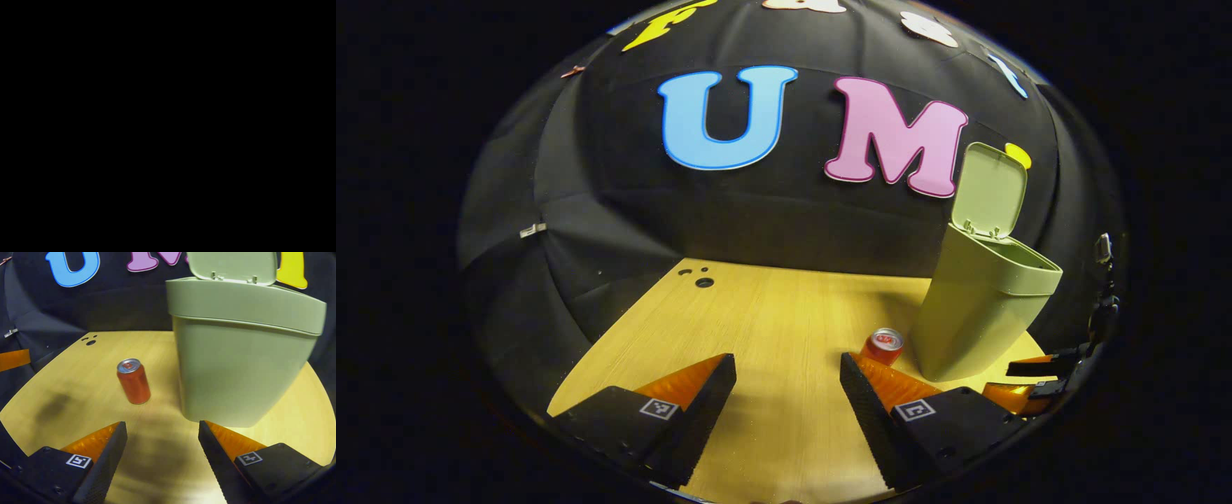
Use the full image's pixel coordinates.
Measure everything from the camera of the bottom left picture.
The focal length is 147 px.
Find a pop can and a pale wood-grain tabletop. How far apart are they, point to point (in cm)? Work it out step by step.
Pop can: at (133, 381), depth ≈ 30.0 cm
Pale wood-grain tabletop: at (87, 395), depth ≈ 39.0 cm
Offset in the image plane ≈ 17.4 cm
Depth offset = 39.0 - 30.0 = 9.0 cm
Distance = √(offset in the image plane² + depth offset²) = √(17.4² + 9.0²) = 19.6 cm
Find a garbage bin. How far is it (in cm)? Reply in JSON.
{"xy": [233, 354], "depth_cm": 15.1}
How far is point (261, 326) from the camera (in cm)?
11.6
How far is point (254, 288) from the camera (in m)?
0.096
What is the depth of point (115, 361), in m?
0.527
